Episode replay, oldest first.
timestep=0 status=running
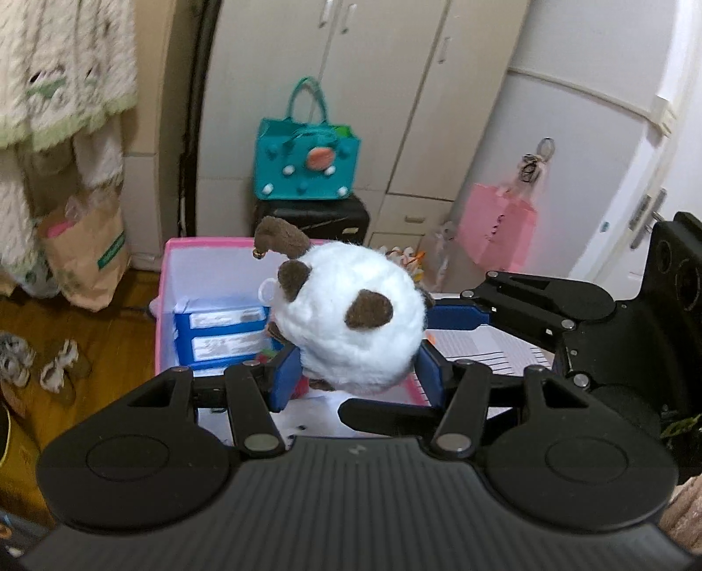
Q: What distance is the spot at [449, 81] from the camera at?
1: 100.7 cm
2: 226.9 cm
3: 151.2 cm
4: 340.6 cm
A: 1
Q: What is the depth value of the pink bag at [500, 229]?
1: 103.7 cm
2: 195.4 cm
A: 1
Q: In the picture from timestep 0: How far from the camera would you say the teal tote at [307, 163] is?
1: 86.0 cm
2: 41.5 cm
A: 1
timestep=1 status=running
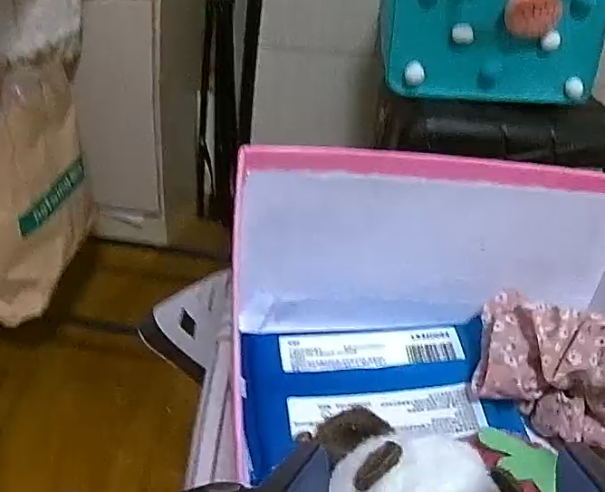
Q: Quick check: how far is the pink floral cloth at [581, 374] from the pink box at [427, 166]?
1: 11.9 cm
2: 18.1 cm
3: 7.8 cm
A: 1
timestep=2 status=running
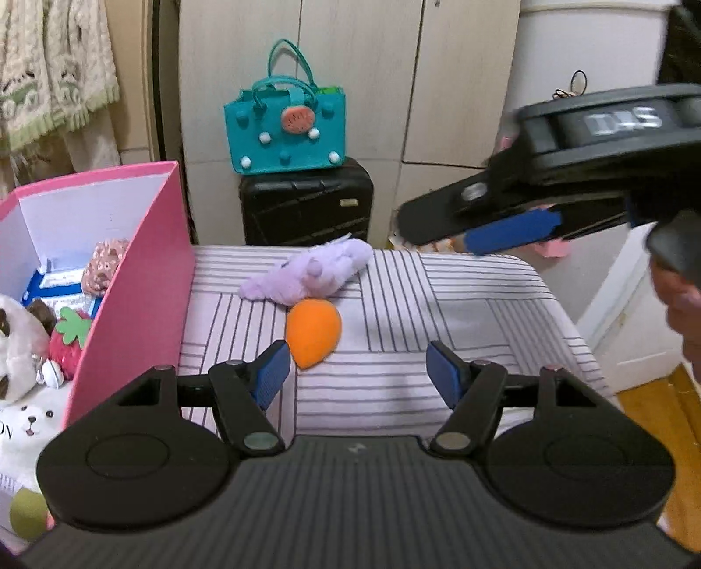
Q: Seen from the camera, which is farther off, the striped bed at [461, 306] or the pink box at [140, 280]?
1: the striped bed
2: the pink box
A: 1
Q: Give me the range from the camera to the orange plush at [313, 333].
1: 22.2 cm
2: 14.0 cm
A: 1
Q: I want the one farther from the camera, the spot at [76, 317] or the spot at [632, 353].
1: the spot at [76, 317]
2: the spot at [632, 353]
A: 2
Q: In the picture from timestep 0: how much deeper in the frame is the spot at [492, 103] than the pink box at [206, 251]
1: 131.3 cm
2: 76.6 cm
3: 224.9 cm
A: 2
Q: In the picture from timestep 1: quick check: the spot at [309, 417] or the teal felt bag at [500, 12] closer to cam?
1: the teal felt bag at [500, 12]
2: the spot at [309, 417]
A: 2
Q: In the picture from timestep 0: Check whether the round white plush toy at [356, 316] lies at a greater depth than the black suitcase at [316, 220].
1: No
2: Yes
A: 1
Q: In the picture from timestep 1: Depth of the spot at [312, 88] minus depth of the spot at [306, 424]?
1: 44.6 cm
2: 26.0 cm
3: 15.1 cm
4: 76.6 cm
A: 4
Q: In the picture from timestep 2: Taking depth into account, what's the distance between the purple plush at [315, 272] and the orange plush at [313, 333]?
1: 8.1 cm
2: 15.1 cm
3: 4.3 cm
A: 3
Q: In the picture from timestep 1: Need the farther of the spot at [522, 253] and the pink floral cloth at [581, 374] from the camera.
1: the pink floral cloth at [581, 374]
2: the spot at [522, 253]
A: 2
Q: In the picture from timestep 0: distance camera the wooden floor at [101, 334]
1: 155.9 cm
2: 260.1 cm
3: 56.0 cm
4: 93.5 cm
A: 4
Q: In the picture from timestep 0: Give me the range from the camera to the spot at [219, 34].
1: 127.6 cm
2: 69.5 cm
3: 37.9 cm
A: 2
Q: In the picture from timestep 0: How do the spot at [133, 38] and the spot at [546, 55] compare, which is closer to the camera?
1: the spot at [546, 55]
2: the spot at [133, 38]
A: 2
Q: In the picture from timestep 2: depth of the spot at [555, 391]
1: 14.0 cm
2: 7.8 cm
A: 2
